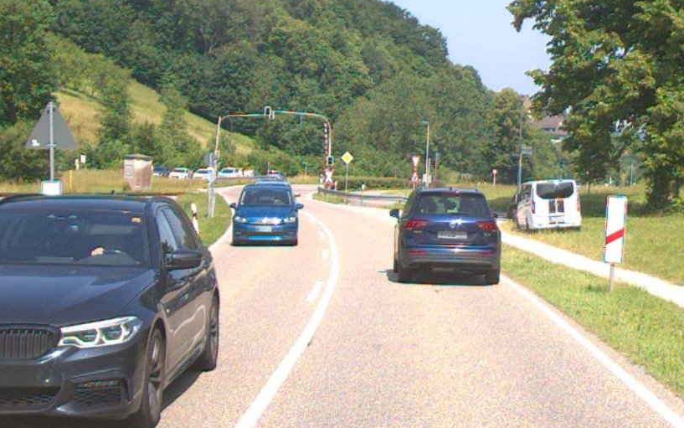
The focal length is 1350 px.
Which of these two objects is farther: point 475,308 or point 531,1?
point 531,1

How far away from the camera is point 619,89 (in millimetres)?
59517

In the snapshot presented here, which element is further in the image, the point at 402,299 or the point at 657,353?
the point at 402,299

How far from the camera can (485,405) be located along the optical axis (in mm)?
9998

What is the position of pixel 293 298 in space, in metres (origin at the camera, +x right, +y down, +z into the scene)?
(-0.71, 1.20, 20.23)

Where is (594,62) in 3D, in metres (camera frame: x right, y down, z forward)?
(11.37, -6.55, 60.36)

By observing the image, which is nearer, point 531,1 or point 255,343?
point 255,343

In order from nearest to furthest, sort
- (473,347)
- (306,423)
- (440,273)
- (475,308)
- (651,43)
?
(306,423)
(473,347)
(475,308)
(440,273)
(651,43)

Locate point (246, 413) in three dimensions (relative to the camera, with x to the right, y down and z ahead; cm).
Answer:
(-68, 136, 978)

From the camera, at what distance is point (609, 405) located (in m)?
10.1

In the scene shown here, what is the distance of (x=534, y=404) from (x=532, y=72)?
2120 inches

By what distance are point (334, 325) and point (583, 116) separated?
153 ft

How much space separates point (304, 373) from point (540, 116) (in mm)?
52781

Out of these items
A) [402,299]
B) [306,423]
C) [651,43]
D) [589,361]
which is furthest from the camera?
[651,43]

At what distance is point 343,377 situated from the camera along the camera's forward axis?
1162 centimetres

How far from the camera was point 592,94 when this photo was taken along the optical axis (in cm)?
6106

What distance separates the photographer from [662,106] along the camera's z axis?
56.4 m

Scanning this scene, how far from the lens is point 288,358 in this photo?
12830mm

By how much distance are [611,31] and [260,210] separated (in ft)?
95.0

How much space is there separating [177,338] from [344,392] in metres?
1.61

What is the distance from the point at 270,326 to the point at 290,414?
6479 millimetres

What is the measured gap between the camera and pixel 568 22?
60.7 m

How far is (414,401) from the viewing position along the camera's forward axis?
1031 cm
